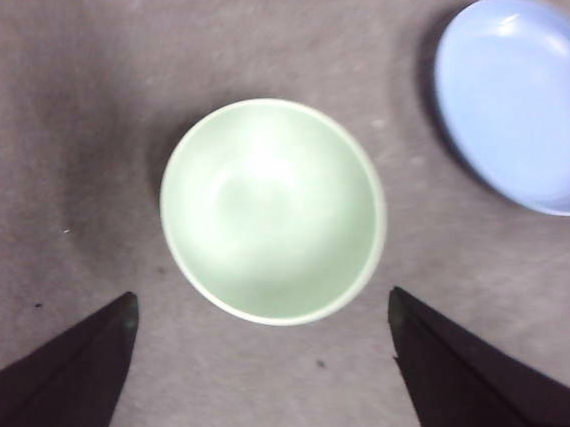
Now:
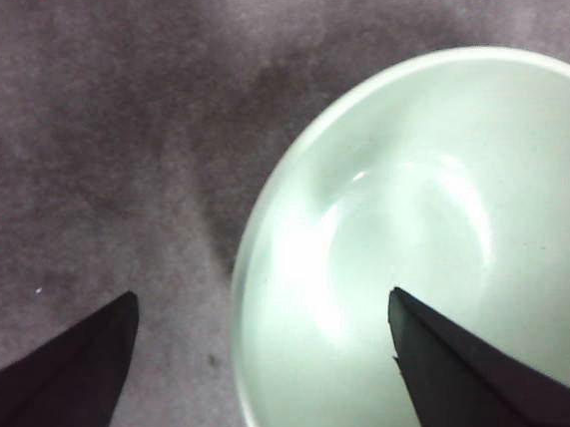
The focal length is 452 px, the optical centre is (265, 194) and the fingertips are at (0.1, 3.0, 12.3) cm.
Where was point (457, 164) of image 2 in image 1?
[277, 159]
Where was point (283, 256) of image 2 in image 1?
[191, 200]
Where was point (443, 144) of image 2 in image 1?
[267, 148]
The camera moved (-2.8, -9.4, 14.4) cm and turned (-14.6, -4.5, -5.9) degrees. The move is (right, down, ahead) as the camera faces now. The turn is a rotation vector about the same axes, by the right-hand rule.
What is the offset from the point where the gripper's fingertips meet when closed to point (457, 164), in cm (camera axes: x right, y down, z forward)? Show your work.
Same point in image 1: (277, 159)
Lens distortion: small
Without the rotation = (277, 159) rotated by (14.6, 4.5, 5.9) degrees = (324, 41)
Disparity in x = 324 - 457 = -133 px
Pixels from centre = 324 - 265 = 59 px
Depth = (focal length × move right - pixels from centre × move ahead) / disparity = (452 × (-2.8) - 59 × 14.4) / (-133) = (-1265.6 - 849.6) / (-133) = -2115.2 / (-133) = 15.9 cm
Right of the camera = (x - centre x) × depth / focal length = (457 - 265) × 15.9 / 452 = 6.8 cm
Down from the camera = (y - centre y) × depth / focal length = (164 - 194) × 15.9 / 452 = -1.1 cm
Offset = (right, down, depth) - fingertips = (6.8, -1.1, 15.9) - (0.1, 3.0, 12.3) = (6.7, -4.1, 3.6) cm
Between the fingers? no
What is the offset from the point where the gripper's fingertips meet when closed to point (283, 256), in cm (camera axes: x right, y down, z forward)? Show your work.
Same point in image 1: (191, 200)
Lens distortion: small
Without the rotation = (191, 200) rotated by (14.6, 4.5, 5.9) degrees = (231, 77)
Disparity in y = 77 - 256 = -179 px
Pixels from centre = 77 - 194 = -117 px
Depth = (focal length × move down - pixels from centre × move ahead) / disparity = (452 × (-9.4) - (-117) × 14.4) / (-179) = (-4248.8 - (-1684.8)) / (-179) = -2564 / (-179) = 14.3 cm
Right of the camera = (x - centre x) × depth / focal length = (283 - 265) × 14.3 / 452 = 0.6 cm
Down from the camera = (y - centre y) × depth / focal length = (256 - 194) × 14.3 / 452 = 2.0 cm
Offset = (right, down, depth) - fingertips = (0.6, 2.0, 14.3) - (0.1, 3.0, 12.3) = (0.5, -1.0, 2.0) cm
Between the fingers? no
